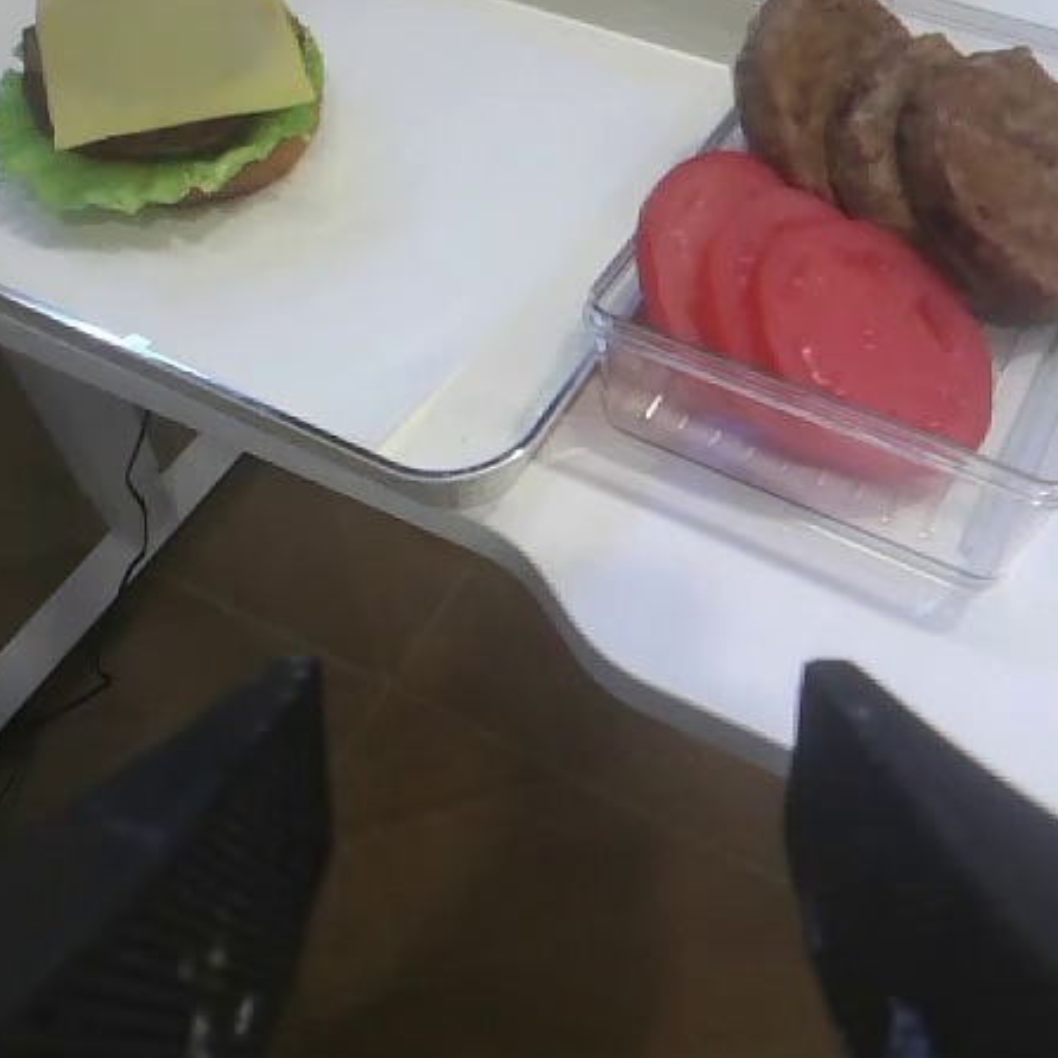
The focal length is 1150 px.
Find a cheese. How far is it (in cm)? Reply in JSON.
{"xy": [143, 50], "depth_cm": 38.7}
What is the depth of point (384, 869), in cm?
105.6
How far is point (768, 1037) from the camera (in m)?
0.98
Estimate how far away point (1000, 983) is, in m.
0.08
